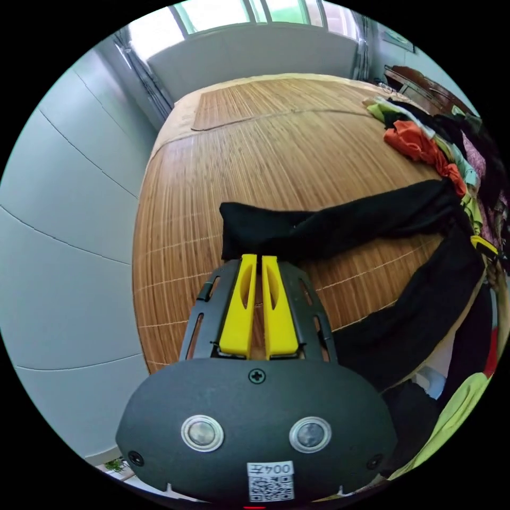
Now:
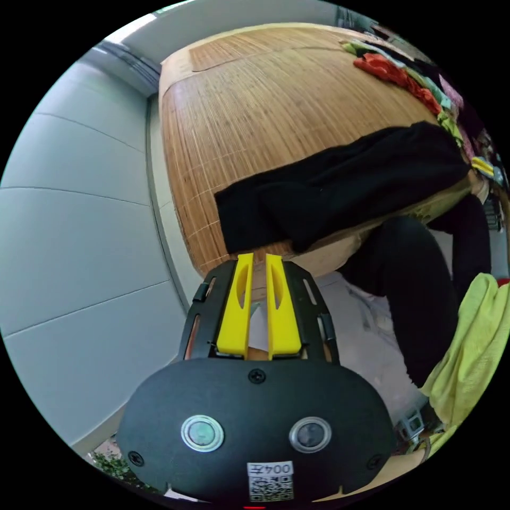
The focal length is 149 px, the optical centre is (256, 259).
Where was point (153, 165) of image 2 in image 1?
hidden
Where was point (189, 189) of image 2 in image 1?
[156, 350]
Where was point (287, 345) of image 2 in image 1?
on the gripper
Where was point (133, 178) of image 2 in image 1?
[123, 231]
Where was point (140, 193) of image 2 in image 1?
[128, 250]
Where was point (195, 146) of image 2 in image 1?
[163, 286]
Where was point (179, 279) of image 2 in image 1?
hidden
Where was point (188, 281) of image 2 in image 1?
hidden
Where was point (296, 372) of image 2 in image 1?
on the gripper
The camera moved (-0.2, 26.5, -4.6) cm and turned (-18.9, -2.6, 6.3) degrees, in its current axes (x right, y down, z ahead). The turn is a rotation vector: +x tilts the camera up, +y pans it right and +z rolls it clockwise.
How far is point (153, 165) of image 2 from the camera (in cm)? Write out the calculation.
In image 1: hidden, so can't triangulate
Depth ~ 102.1 cm
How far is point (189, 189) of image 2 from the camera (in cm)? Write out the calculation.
In image 1: (156, 350)
Lens distortion: too large to triangulate
Depth ~ 30.4 cm
